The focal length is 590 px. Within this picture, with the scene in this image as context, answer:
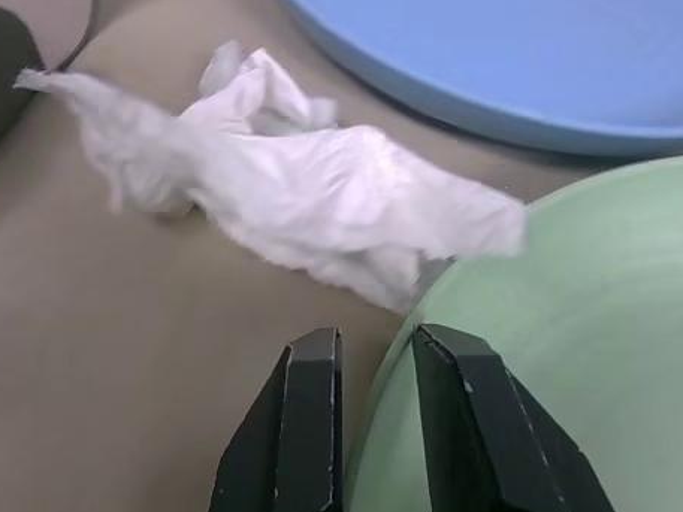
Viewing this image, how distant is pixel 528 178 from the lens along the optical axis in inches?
5.18

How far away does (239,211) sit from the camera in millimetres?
102

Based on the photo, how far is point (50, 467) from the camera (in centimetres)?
9.0

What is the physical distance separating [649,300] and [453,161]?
5.0cm

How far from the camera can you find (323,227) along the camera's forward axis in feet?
0.328

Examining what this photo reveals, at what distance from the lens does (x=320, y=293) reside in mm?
110

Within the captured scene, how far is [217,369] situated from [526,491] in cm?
5.8

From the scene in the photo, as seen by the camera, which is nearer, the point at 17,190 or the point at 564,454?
the point at 564,454

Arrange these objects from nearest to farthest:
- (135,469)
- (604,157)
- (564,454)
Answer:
(564,454)
(135,469)
(604,157)

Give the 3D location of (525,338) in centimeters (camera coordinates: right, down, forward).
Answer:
(3.6, 1.6, 11.7)

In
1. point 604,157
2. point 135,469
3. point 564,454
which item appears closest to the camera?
point 564,454

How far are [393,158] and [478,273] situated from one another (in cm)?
2.5

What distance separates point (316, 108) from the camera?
11.8 centimetres

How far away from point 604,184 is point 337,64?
0.213ft

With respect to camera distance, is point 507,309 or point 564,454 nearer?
point 564,454

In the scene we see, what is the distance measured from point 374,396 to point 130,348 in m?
0.045

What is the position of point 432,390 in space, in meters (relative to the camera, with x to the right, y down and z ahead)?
(0.014, 0.020, 0.088)

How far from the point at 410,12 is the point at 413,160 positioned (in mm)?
66

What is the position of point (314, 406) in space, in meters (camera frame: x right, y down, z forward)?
(-0.003, 0.018, 0.069)

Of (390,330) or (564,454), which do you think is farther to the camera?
(390,330)

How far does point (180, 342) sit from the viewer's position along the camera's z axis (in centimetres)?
10.4

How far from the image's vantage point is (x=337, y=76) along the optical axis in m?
0.139

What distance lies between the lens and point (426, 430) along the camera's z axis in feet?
0.293
